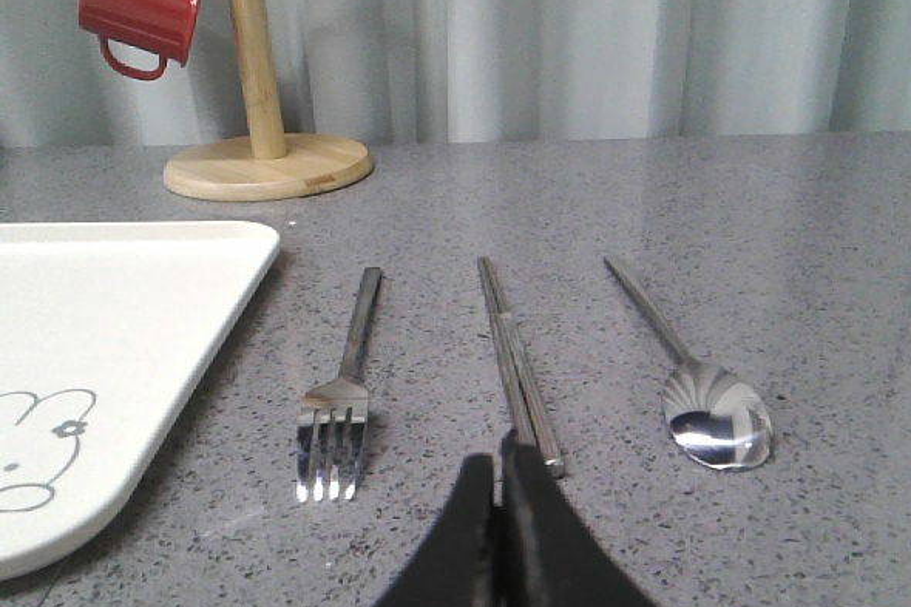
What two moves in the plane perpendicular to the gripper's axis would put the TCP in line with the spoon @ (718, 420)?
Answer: 3.0 inches to the right and 2.4 inches down.
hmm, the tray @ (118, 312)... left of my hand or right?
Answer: Left.
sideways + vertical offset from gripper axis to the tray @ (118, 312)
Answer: 7.1 inches to the left and 2.5 inches down.
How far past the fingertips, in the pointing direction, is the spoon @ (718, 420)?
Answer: Approx. 5.4 inches.
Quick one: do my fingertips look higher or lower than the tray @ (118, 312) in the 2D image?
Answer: Lower.
